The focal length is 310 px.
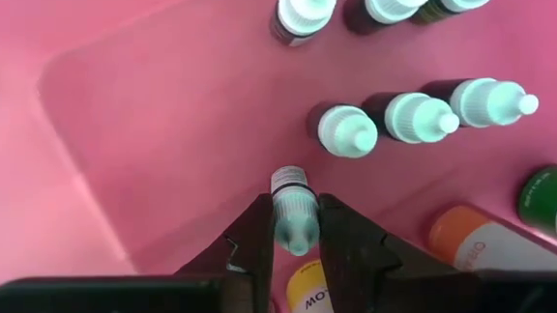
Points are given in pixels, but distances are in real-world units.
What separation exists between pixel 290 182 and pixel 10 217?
126mm

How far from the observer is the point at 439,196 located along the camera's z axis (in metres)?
0.155

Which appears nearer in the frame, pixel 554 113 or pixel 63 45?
pixel 63 45

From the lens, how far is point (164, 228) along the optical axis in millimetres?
143

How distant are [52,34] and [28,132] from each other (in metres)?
0.042

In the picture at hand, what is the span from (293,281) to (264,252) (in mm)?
87

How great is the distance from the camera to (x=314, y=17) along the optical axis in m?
0.093

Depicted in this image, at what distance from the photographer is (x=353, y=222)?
84 mm

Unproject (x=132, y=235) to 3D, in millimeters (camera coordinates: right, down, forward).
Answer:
(-67, 36, 142)

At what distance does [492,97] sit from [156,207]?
0.137 m

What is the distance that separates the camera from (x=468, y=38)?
0.141m

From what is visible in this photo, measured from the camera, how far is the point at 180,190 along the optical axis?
0.461 feet

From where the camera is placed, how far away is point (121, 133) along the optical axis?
133 millimetres

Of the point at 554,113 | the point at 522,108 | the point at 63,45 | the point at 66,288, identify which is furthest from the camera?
the point at 554,113

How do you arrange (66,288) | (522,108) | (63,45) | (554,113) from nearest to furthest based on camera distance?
1. (66,288)
2. (522,108)
3. (63,45)
4. (554,113)

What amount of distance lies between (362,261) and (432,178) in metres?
0.100

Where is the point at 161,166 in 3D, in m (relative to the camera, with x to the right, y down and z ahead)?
(-0.052, 0.004, 0.137)

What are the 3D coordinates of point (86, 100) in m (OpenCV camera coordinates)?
(-0.080, -0.023, 0.128)

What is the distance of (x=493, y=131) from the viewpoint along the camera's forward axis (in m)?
0.151

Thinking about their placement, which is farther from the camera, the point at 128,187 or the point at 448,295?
the point at 128,187

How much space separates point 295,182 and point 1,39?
5.05 inches

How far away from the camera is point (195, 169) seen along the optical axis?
13.9cm

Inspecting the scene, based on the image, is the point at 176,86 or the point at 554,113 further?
the point at 554,113
